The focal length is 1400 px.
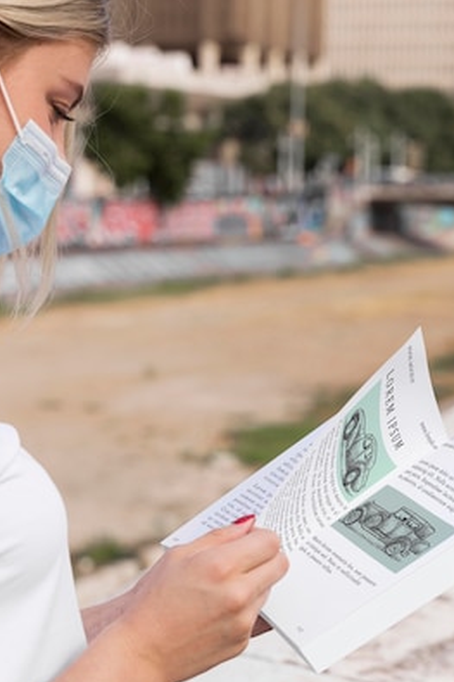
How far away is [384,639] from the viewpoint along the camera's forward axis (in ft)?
8.41

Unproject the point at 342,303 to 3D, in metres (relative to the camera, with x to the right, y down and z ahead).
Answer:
(2.98, -0.98, 36.17)

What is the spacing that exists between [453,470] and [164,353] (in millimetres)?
24480

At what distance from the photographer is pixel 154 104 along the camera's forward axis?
48.3 meters

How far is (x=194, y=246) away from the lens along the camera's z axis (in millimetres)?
44146

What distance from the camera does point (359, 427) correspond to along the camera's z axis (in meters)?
1.58

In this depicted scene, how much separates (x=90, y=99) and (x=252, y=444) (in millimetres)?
13970

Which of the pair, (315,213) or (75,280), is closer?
(75,280)

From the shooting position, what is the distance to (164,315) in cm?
3189

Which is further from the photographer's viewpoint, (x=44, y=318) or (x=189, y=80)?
(x=189, y=80)

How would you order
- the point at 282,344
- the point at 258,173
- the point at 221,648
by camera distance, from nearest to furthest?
the point at 221,648 < the point at 282,344 < the point at 258,173

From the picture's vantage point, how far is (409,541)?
145cm

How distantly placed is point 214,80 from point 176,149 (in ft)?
104

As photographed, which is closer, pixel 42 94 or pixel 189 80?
pixel 42 94

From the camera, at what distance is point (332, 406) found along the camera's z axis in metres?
19.1

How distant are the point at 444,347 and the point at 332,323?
4824 mm

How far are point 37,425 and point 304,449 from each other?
53.9 feet

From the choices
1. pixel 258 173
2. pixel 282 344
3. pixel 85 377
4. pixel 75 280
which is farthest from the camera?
pixel 258 173

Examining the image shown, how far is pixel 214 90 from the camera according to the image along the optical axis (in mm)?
74688

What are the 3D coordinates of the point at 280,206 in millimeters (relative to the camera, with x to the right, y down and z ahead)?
(2045, -5149, 53738)

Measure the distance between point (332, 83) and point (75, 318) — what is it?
51.2 meters

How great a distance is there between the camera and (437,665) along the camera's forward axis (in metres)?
2.38

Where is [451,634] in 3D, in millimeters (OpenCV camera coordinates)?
(407, 532, 2527)
